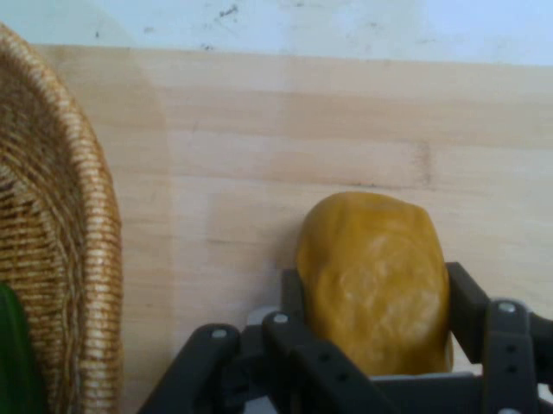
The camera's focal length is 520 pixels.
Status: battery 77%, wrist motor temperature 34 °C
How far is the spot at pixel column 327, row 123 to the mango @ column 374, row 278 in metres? 0.112
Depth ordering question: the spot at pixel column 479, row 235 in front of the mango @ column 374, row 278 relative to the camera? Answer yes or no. No
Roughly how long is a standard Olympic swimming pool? An Olympic swimming pool is 50 metres long.
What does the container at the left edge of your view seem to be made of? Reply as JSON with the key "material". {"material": "wicker"}
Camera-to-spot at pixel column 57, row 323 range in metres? 0.228
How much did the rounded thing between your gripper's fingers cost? I can't tell its price from the photo.
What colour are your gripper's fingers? They are black.
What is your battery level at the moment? 77%
